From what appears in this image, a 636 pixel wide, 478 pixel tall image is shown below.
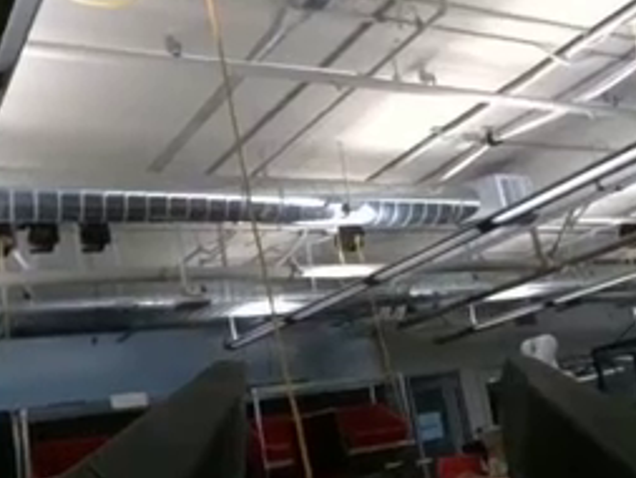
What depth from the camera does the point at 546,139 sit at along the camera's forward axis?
438.6 cm

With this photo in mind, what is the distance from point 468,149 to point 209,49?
177.8cm

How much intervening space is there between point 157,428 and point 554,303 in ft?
16.858

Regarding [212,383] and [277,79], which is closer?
[212,383]

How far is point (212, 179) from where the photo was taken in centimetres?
395.6

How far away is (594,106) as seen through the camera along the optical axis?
3.982 metres

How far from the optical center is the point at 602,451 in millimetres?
78

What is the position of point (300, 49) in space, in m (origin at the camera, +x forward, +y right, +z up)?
(3.226, -0.072, 0.748)

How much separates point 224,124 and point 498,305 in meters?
2.340

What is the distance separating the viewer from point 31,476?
3591 mm

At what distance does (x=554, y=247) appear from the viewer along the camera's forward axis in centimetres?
499.3

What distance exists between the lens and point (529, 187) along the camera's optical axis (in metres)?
4.742

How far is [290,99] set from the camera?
3.563 metres

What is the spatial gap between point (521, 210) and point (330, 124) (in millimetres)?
1245

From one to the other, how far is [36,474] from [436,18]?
261.1 cm

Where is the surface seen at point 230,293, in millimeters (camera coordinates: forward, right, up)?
(4747, -517, -317)

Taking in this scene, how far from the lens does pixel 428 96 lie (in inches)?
146.76

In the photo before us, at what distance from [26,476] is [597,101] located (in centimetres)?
317.7

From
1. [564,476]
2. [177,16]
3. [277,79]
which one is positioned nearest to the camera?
[564,476]

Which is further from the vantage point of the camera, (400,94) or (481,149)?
(481,149)

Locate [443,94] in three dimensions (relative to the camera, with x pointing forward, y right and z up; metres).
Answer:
(3.632, 0.553, 0.638)

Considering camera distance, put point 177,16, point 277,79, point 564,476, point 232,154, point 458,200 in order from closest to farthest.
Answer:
1. point 564,476
2. point 177,16
3. point 277,79
4. point 232,154
5. point 458,200
